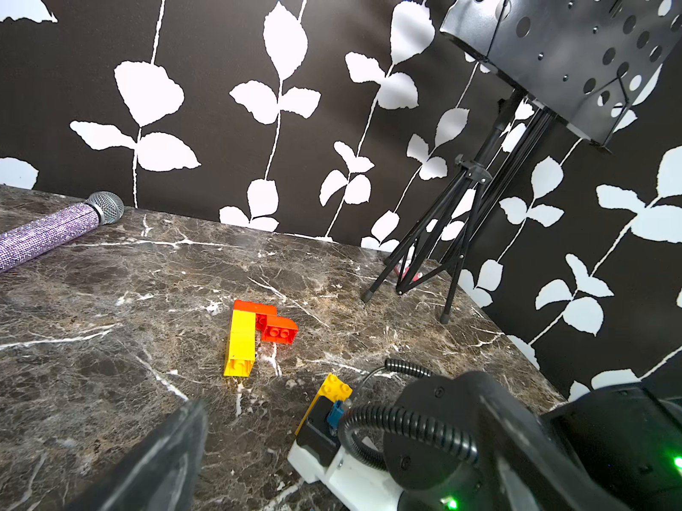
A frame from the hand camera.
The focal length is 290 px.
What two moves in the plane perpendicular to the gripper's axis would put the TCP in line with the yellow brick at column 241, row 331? 4.9 inches to the left / 7.0 inches down
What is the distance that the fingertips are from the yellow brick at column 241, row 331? 12.5 inches
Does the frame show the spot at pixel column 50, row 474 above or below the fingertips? below
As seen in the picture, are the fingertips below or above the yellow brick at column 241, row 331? below
